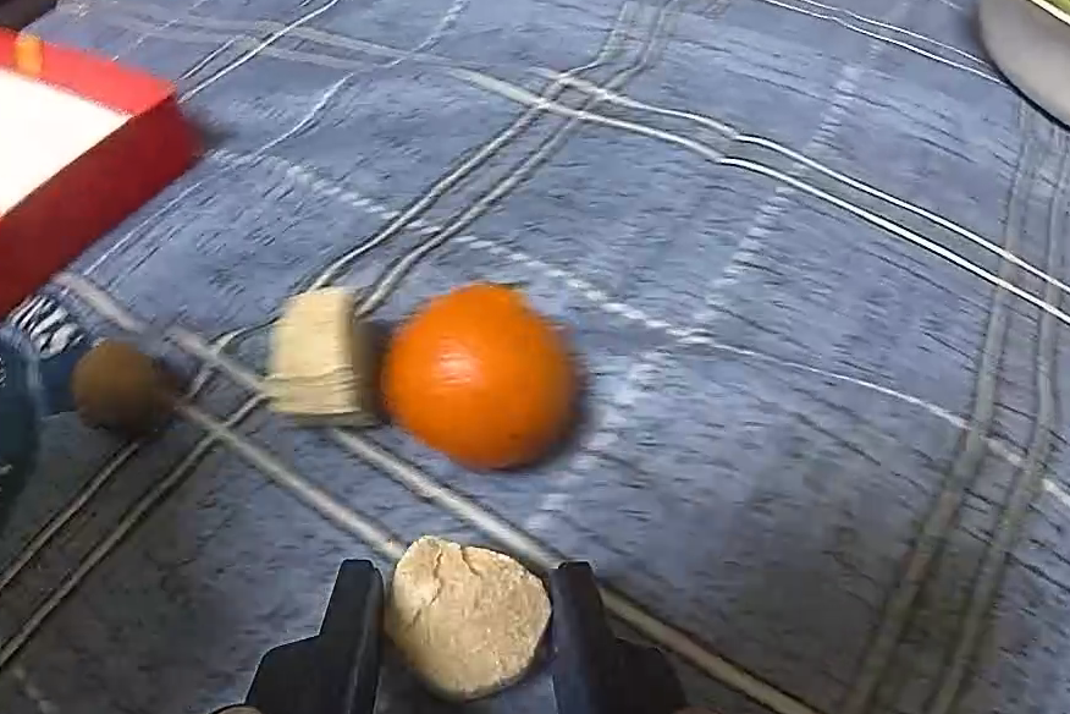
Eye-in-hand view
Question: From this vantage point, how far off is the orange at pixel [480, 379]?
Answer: about 13.1 centimeters

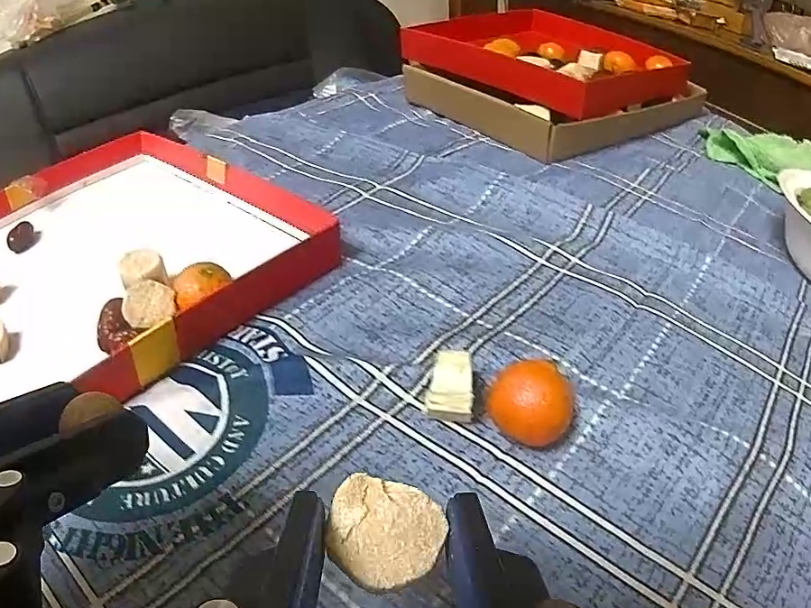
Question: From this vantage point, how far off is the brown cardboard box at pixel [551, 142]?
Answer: about 40.9 centimeters

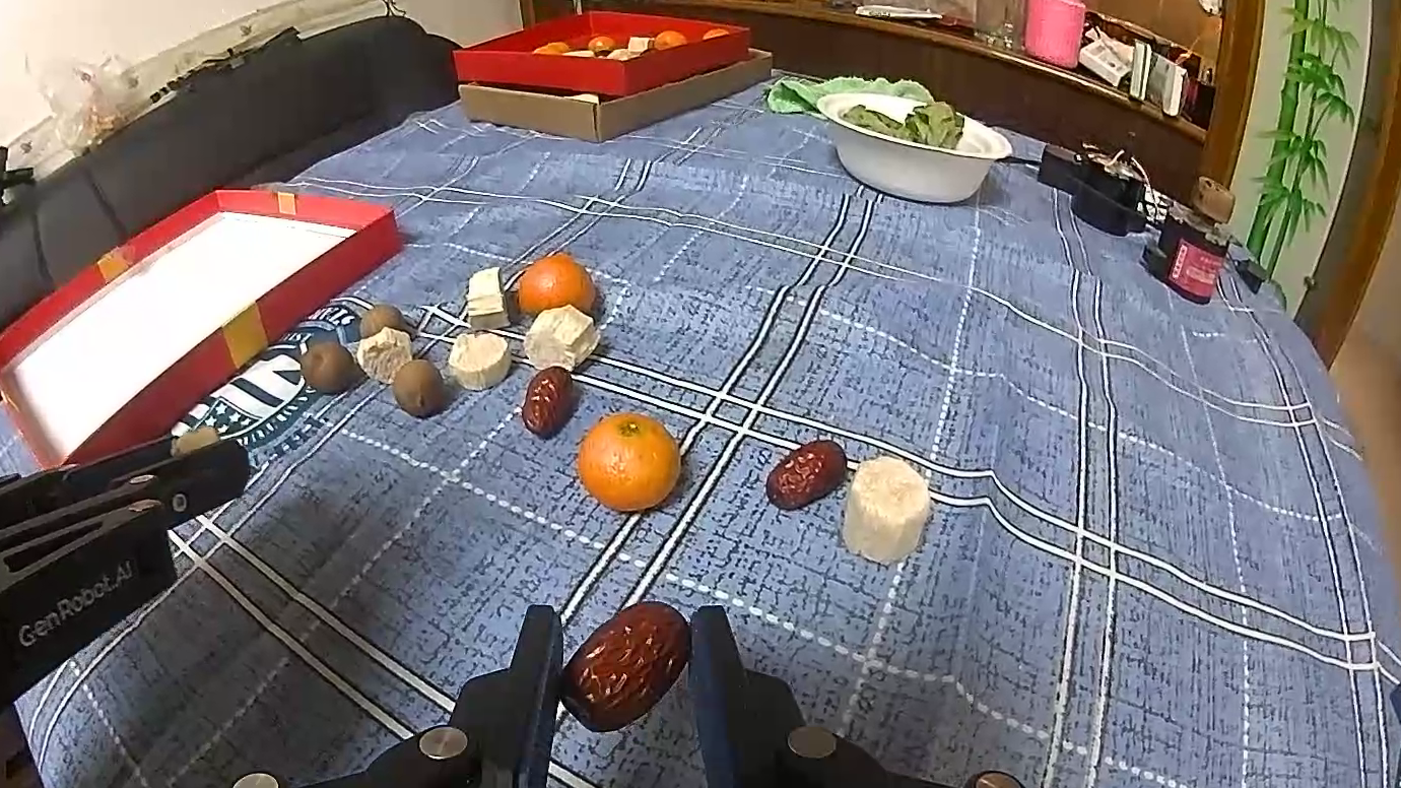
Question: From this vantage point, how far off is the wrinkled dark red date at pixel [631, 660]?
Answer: about 11.0 centimeters

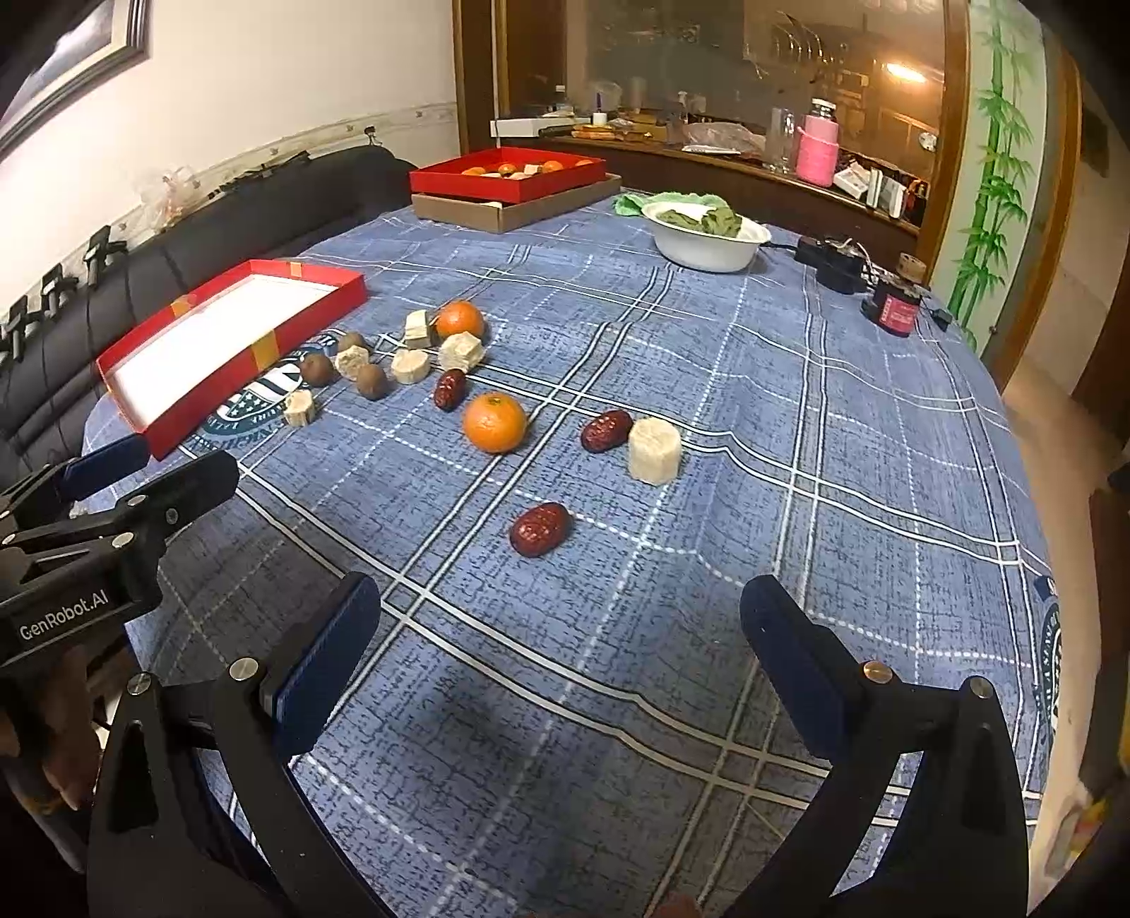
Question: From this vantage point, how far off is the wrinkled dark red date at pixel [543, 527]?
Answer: about 18.2 centimeters

